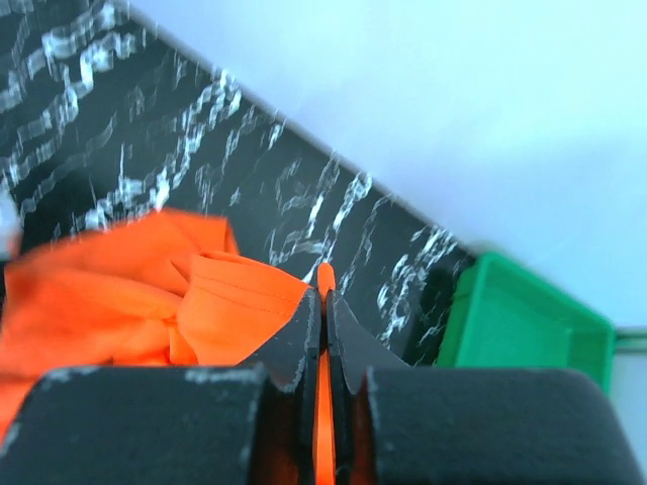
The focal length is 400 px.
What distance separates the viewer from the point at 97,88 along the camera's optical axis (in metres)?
0.447

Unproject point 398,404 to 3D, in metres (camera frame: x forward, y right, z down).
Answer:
(0.032, 0.006, 0.013)

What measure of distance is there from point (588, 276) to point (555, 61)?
322 millimetres

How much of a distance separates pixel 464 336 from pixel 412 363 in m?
0.078

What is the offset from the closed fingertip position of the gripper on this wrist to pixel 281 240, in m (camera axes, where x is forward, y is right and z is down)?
(0.335, -0.054, -0.027)

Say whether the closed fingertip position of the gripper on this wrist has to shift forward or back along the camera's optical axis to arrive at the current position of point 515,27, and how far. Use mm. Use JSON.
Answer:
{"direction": "forward", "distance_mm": 146}

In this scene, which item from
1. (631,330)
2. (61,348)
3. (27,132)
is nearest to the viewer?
(61,348)

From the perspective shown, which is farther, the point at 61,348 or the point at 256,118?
the point at 256,118

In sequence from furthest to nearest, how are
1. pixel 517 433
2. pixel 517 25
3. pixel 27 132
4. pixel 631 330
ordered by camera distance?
pixel 631 330
pixel 27 132
pixel 517 25
pixel 517 433

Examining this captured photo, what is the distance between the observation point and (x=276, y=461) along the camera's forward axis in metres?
0.046

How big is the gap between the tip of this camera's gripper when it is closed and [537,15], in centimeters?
27.4

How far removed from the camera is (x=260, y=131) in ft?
1.662

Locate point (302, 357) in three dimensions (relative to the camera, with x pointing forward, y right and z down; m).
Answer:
(0.084, -0.005, 0.023)

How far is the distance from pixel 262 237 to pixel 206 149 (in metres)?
0.127

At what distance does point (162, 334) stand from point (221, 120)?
0.271 m

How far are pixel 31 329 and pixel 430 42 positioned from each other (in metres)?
0.428

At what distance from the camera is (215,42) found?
1.536ft

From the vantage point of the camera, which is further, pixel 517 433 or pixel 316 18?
pixel 316 18

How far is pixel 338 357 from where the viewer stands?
0.084 m

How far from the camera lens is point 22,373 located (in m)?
0.334

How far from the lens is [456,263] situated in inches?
22.42

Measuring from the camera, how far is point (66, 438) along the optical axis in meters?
0.030

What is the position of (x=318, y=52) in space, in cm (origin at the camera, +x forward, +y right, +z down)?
(40.6, -0.9, -20.1)

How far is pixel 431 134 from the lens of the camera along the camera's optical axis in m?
0.432

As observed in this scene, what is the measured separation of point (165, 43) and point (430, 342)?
20.04 inches

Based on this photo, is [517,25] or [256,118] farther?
[256,118]

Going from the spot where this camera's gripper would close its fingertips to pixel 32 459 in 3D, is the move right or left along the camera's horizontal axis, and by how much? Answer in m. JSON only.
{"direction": "left", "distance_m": 0.020}
